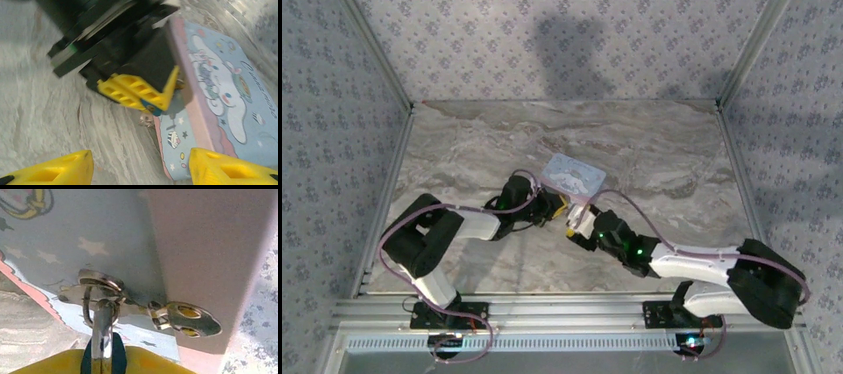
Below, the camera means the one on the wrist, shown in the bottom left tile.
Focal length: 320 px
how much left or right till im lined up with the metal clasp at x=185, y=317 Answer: 0.023 m right
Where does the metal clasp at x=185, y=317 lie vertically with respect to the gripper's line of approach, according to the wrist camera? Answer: 0.018 m up
